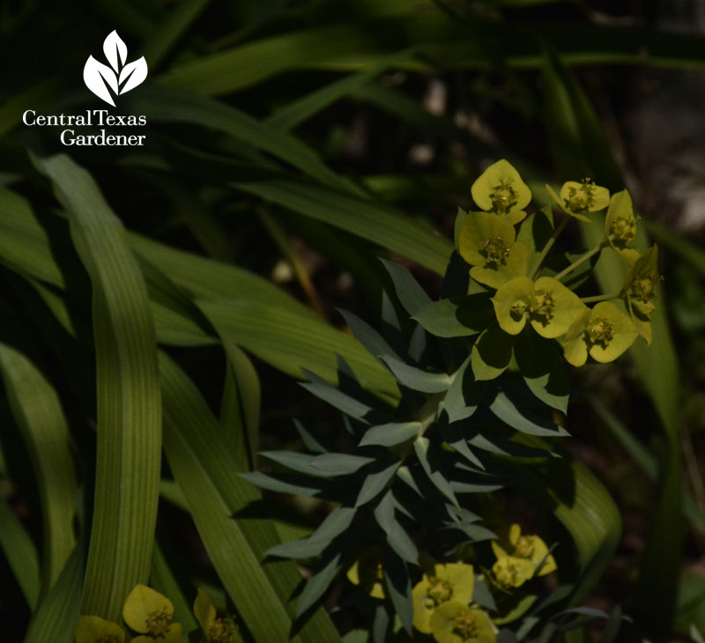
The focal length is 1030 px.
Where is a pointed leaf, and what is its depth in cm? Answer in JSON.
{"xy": [317, 536], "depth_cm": 38.6}
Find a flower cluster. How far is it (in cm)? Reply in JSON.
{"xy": [547, 284], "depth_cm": 33.2}
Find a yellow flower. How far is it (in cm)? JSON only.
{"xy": [642, 291], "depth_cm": 33.9}
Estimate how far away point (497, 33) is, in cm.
57.0
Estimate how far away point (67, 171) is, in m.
0.459
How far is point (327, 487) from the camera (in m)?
0.399
